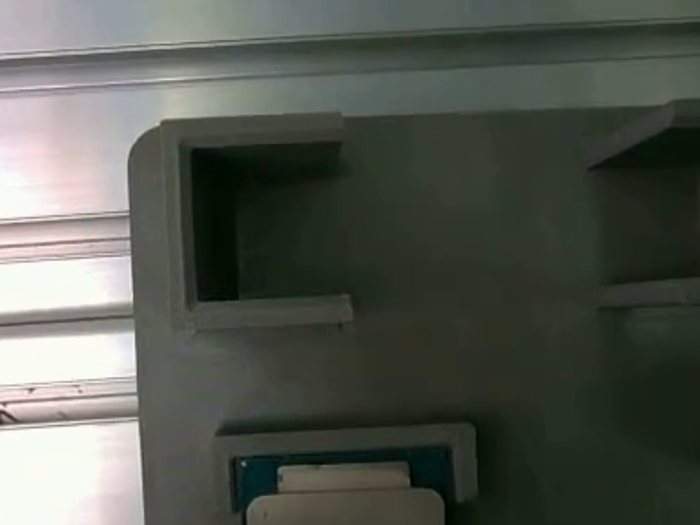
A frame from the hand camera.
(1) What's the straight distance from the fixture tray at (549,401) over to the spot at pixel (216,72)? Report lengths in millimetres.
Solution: 112 millimetres
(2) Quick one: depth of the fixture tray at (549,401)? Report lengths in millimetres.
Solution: 171 millimetres
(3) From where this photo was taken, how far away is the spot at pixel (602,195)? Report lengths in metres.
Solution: 0.175 metres
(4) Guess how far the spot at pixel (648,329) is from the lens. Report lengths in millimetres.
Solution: 174 millimetres
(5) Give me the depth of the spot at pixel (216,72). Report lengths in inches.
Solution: 7.0 inches
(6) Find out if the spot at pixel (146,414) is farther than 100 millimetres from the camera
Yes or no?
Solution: yes
